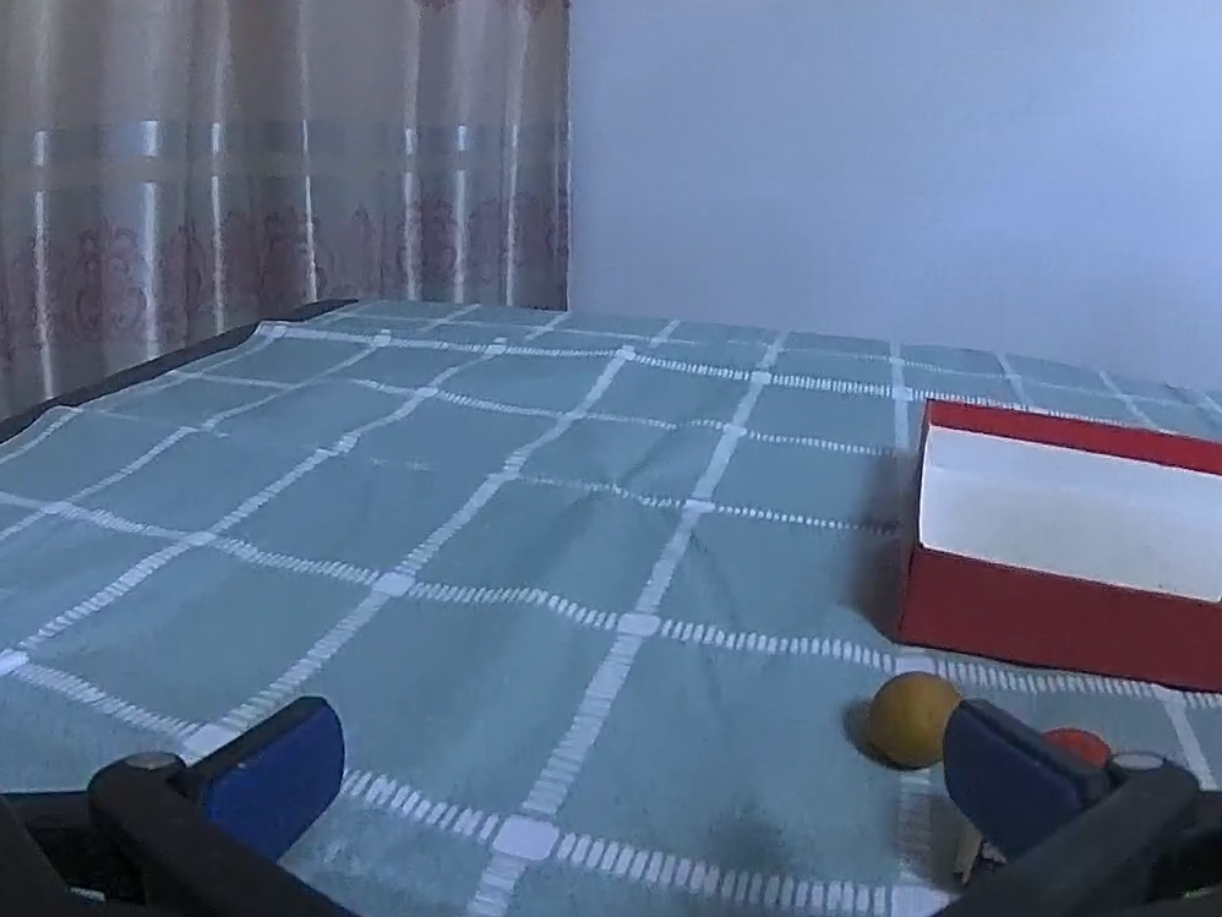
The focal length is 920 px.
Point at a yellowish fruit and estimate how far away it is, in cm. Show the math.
Pixel: (911, 707)
Edges: (894, 765), (925, 673)
Apparent size = sqrt((925 - 894)**2 + (765 - 673)**2) = 97 px
Real size ~ 2.5 cm
Distance from the camera = focal length * real size / apparent size = 920 * 2.5 / 97 = 23.7 cm
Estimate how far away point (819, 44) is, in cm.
114.7
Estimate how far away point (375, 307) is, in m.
0.771
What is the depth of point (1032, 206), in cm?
108.6
